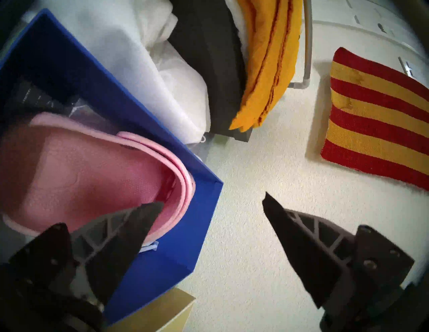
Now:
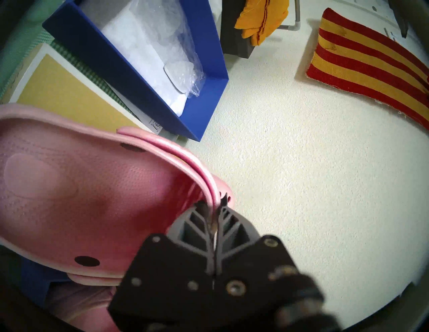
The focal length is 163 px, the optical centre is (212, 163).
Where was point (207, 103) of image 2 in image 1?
[202, 212]
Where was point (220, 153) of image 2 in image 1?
[223, 262]
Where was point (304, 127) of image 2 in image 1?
hidden
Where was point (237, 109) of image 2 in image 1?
[239, 202]
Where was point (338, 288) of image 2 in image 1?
out of view
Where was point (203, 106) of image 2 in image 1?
[198, 215]
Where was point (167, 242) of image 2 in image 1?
on the gripper
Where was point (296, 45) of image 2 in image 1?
[303, 105]
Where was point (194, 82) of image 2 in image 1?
hidden
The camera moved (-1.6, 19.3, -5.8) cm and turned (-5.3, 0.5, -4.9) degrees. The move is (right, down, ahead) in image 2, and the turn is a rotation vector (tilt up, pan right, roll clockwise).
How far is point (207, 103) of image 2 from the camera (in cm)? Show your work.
Same point in image 1: (202, 212)
Lens distortion: small
With the camera's turn undone = (202, 212) rotated by (5.3, -0.5, 4.9) degrees = (197, 195)
Parallax in y = 195 − 103 = 92 px
Pixels from centre = 195 − 163 = 32 px
Depth = (focal length × move down − pixels from centre × move ahead) ÷ parallax = (163 × 19.3 − 32 × (-5.8)) ÷ 92 = (3145.9 − (-185.6)) ÷ 92 = 3331.5 ÷ 92 = 36.2 cm
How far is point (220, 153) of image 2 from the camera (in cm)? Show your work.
Same point in image 1: (223, 262)
Lens distortion: too large to triangulate
Depth by eye ≈ 38.4 cm
